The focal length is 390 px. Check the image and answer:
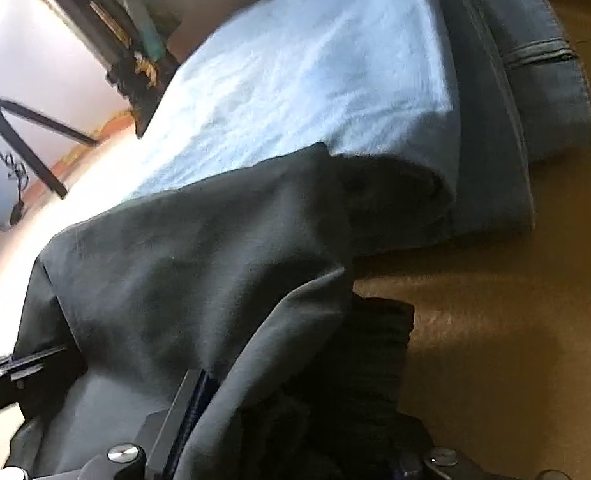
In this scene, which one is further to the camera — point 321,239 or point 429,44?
point 429,44

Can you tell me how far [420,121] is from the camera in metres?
0.106

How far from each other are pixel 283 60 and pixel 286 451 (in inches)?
8.02

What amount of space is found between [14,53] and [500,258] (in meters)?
0.604

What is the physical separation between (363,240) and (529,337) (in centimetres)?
6.5

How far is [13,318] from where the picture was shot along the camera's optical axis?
33.4cm

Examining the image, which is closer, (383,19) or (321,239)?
(321,239)

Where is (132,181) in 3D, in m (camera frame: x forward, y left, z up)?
(0.220, 0.097, 0.037)

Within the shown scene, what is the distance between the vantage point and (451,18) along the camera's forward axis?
0.427 feet

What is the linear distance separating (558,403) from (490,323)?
0.112 ft

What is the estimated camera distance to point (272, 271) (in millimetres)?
99

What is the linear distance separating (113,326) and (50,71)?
0.487 metres

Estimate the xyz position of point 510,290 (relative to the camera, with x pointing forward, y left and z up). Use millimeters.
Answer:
(112, -69, -15)

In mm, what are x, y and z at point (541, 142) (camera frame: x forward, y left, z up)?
(121, -91, 38)

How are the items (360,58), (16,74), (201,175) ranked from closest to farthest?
1. (360,58)
2. (201,175)
3. (16,74)

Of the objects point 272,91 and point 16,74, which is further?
point 16,74

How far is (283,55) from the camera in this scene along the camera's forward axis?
21.7 centimetres

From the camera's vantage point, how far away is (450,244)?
5.18 inches

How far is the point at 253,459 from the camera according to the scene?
76 mm

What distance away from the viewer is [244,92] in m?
0.219

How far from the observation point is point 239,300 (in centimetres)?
10.3

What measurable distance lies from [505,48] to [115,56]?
0.333 m

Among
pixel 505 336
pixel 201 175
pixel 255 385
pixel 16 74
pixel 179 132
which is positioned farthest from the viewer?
pixel 16 74
